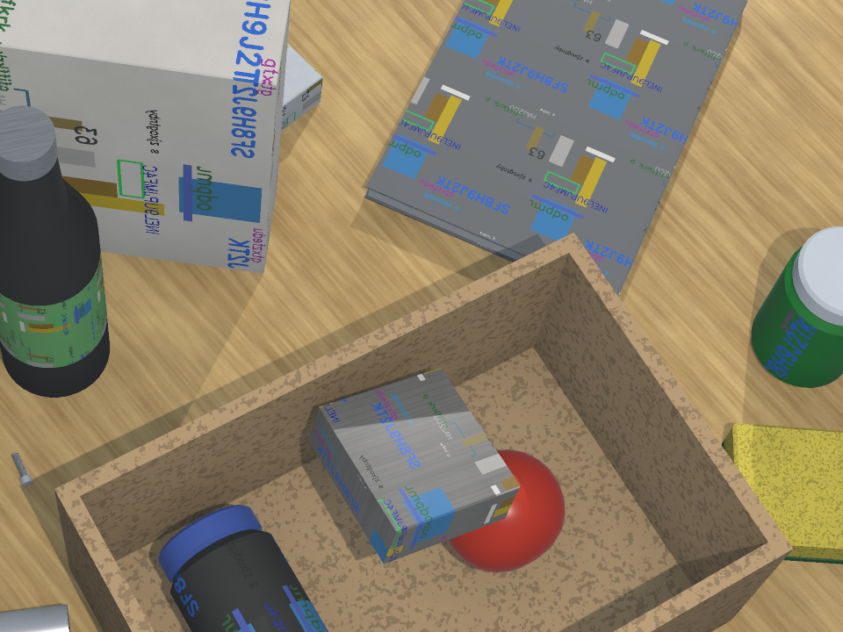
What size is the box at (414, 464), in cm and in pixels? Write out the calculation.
True span ≈ 8.7 cm
Opposite edges: (369, 390), (458, 535)
Apparent span = √((458 - 369)² + (535 - 390)²) = 170 px
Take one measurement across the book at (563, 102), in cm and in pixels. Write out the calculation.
True span ≈ 16.2 cm
Opposite edges: (439, 48), (679, 153)
Apparent span = √((679 - 439)² + (153 - 48)²) = 262 px
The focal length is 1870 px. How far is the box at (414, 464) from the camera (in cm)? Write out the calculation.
Depth = focal length × true span / apparent span = 1870 × 8.7 / 170 = 95.7 cm
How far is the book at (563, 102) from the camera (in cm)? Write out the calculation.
Depth = focal length × true span / apparent span = 1870 × 16.2 / 262 = 115.6 cm
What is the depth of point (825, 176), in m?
1.161
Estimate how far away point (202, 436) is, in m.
0.915
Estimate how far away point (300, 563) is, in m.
1.012
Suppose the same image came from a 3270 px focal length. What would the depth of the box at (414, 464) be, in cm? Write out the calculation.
Depth = focal length × true span / apparent span = 3270 × 8.7 / 170 = 167.3 cm
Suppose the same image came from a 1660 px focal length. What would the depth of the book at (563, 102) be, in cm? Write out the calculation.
Depth = focal length × true span / apparent span = 1660 × 16.2 / 262 = 102.6 cm
